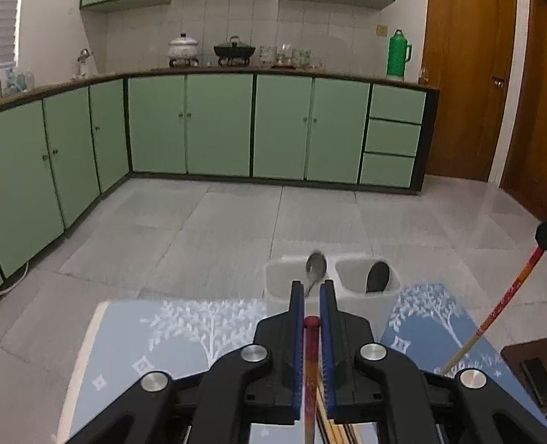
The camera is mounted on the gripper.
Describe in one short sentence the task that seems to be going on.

The robot seems to be sorting chopstick-like sticks and other utensils at a table.

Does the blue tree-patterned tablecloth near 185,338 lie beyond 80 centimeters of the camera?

Nope

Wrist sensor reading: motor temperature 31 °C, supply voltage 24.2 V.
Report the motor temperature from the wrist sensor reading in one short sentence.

The motor temperature is 31 °C.

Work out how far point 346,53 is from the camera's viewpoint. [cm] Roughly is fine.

About 223 centimeters

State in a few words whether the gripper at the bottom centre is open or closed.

Closed, or nearly closed

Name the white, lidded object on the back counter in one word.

Pot

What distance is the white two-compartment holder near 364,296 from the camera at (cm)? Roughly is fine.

About 32 centimeters

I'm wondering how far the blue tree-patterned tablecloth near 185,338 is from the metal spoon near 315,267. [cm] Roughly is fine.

About 21 centimeters

